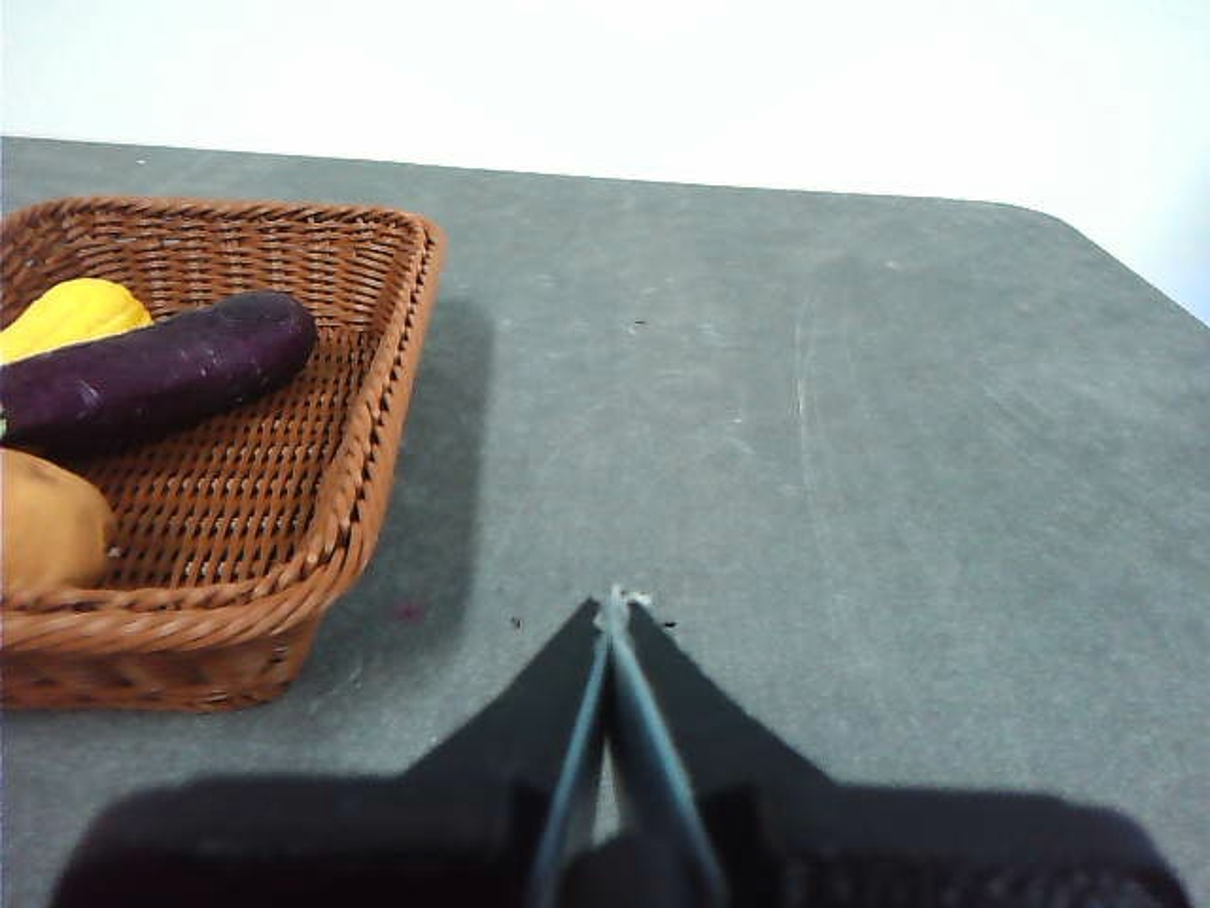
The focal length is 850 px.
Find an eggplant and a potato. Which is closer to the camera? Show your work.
Eggplant: pixel (144, 383), depth ~ 30.0 cm
Potato: pixel (57, 519), depth ~ 23.9 cm
Comparison: 23.9 < 30.0
Closer: potato
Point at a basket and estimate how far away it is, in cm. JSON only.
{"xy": [250, 511], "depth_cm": 30.9}
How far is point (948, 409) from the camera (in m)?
0.439
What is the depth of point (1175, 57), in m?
0.678
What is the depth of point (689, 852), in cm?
7.6
